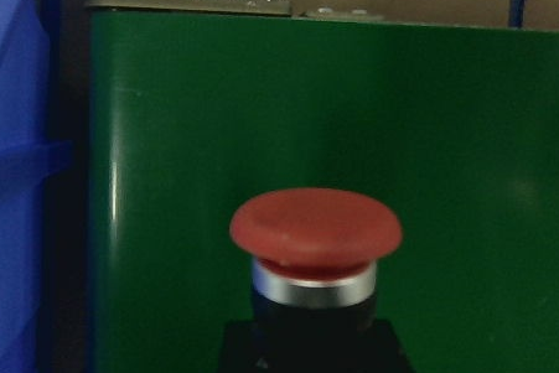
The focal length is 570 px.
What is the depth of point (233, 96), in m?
0.223
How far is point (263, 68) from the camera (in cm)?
22.4
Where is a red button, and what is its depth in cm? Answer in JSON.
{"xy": [309, 229], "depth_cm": 11.6}
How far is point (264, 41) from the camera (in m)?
0.223
